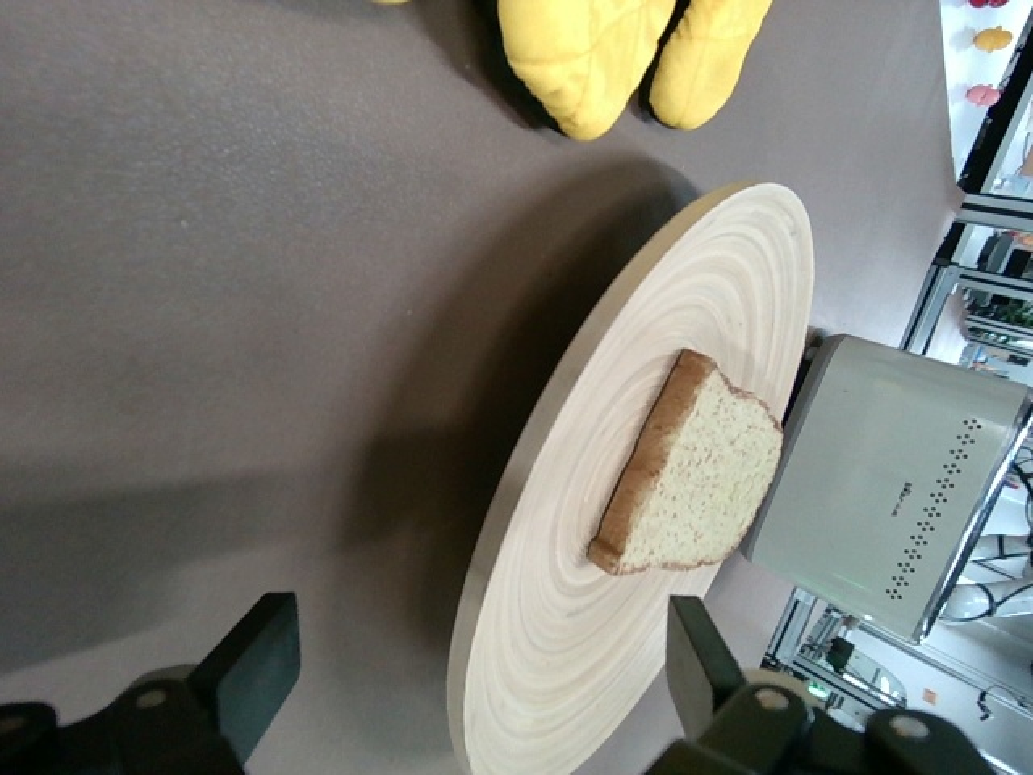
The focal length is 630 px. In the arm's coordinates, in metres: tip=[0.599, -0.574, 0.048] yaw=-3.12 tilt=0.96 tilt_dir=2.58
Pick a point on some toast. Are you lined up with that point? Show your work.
Toast: at (693, 469)
Going straight down, the gripper lands at: (356, 540)
Gap right in the image ≈ 0.177 m
Gap up in the image ≈ -0.066 m (measured in the arm's xy plane; from this camera angle, the point appears above the landing spot)
Image right, in the arm's axes = (cos(yaw), sin(yaw)) = (cos(-3.12), sin(-3.12)) = (-1.000, -0.022)
Image up, in the arm's axes = (-sin(yaw), cos(yaw)) = (0.022, -1.000)
Move = gap right × image right + gap up × image up = 0.177 × (-1.000, -0.022) + (-0.066) × (0.022, -1.000) = (-0.178, 0.062) m
Goal = tip + move = (0.599, -0.574) + (-0.178, 0.062) = (0.421, -0.512) m
Length of the move = √((-0.178)² + 0.062²) = 0.188 m
Lined up (within 0.02 m)? 0.188 ≥ 0.02, so no
